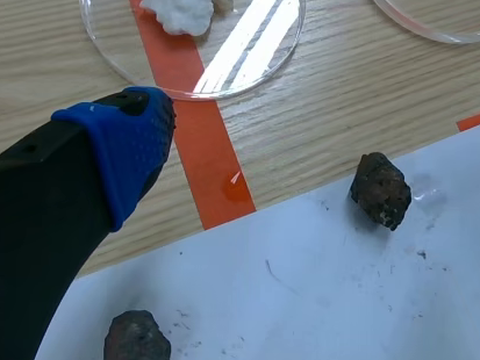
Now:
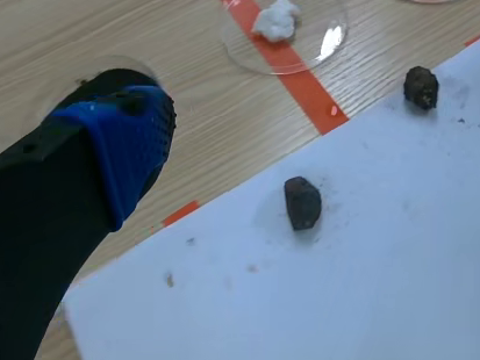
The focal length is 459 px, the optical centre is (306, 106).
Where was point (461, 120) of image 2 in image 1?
[423, 253]
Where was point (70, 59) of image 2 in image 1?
out of view
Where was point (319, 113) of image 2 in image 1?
[210, 185]
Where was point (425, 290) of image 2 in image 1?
out of view
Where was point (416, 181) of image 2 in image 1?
[330, 350]
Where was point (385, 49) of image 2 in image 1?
[343, 98]
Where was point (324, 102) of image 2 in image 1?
[225, 168]
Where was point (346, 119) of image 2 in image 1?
[252, 208]
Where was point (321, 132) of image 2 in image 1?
[204, 224]
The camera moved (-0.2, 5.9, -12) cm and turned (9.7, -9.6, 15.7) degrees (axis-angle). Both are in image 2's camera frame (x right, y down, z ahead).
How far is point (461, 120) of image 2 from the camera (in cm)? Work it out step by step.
Same point in image 1: (423, 253)
Lens distortion: small
With the camera's turn undone = (423, 253) rotated by (-9.7, 9.6, -15.7) degrees = (573, 302)
Parallax in y = 302 − 120 = 182 px
Pixels from centre = 302 − 106 = 196 px
Depth = (focal length × move down − pixels from centre × move ahead) / parallax = (459 × 5.9 − 196 × (-12)) / 182 = (2708.1 − (-2352)) / 182 = 5060.1 / 182 = 27.8 cm
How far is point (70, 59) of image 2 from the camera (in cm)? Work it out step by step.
Same point in image 1: out of view, so can't triangulate
Estimated depth ≈ 32.4 cm
